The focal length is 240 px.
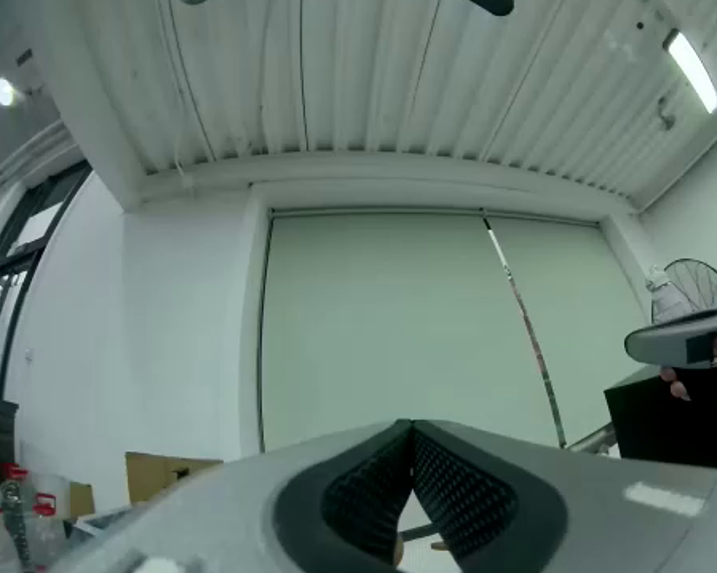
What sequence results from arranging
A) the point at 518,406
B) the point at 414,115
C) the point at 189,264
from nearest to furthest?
1. the point at 518,406
2. the point at 189,264
3. the point at 414,115

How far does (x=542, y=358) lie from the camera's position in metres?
1.277

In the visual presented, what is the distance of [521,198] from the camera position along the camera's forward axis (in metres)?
1.823

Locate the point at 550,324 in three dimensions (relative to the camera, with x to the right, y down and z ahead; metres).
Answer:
(1.386, 0.268, 1.396)

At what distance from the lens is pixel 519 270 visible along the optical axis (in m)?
1.622

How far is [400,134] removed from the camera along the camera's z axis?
162.5cm

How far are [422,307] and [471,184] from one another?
115.1cm

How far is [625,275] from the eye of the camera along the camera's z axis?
168.1 cm

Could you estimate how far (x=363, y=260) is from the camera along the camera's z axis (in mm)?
1610

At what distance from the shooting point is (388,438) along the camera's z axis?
0.086 meters

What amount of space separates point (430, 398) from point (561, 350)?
1.068 m

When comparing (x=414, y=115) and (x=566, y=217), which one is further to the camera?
(x=566, y=217)

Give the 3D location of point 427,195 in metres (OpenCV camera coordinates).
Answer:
(0.525, -0.734, 1.807)

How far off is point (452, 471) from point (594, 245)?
315.0cm

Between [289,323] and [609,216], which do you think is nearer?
[289,323]

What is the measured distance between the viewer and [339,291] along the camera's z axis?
1498 mm

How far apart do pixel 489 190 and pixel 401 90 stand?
106.2cm

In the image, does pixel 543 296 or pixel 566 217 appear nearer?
pixel 543 296

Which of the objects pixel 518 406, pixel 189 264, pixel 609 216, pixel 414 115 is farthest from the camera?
pixel 609 216

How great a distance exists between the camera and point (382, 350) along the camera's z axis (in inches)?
52.02

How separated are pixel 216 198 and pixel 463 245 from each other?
1.853 meters

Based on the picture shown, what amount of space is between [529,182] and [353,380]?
7.387 ft

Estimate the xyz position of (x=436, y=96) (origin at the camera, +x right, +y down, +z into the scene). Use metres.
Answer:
(0.475, -1.319, 1.367)
